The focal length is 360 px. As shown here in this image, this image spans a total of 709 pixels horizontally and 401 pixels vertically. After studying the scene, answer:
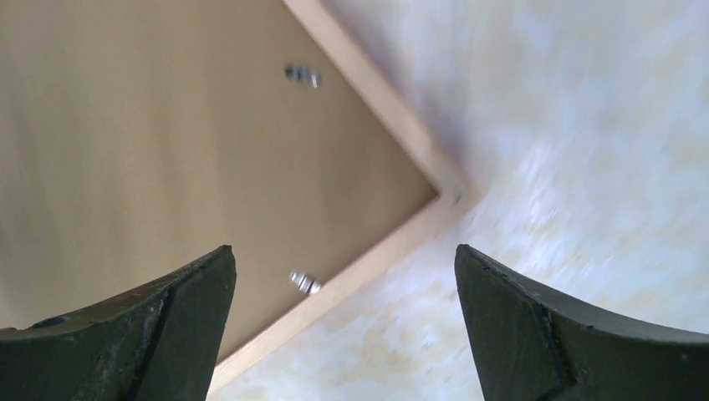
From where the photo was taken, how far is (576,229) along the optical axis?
8.04 inches

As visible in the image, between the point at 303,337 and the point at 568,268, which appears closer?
the point at 568,268

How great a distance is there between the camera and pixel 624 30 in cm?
18.2

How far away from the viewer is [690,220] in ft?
0.625

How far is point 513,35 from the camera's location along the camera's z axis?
0.193 meters

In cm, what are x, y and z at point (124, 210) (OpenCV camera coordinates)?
(-17.4, 0.6, 27.1)

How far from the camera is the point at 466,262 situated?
134 mm

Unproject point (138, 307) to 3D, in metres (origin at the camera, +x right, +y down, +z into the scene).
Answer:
(-0.050, 0.024, 0.083)

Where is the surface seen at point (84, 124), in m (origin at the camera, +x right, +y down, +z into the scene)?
(-0.201, -0.058, 0.266)

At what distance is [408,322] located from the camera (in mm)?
239

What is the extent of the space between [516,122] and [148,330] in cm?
19.6

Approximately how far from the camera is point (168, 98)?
245 mm

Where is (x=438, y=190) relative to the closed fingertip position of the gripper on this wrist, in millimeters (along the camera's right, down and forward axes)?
(54, -28, 68)

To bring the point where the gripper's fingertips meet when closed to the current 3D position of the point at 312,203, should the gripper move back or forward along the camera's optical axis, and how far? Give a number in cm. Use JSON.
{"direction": "forward", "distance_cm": 8.6}

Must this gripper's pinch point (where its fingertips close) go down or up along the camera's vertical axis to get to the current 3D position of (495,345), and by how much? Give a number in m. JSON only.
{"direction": "down", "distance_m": 0.022}

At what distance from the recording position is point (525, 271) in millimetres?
215

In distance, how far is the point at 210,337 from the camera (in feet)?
0.392

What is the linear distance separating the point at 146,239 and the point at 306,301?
131mm

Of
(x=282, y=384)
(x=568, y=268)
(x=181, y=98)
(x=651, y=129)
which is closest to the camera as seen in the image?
(x=651, y=129)

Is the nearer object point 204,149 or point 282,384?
point 204,149

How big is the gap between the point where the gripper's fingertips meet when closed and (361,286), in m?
0.099

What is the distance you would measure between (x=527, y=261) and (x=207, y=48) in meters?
0.240

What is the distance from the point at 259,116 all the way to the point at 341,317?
5.72 inches

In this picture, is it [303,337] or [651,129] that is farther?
[303,337]

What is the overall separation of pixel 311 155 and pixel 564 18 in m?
0.158

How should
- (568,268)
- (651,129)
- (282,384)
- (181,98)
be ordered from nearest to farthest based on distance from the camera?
(651,129) → (568,268) → (181,98) → (282,384)

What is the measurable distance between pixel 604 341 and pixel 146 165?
0.281 m
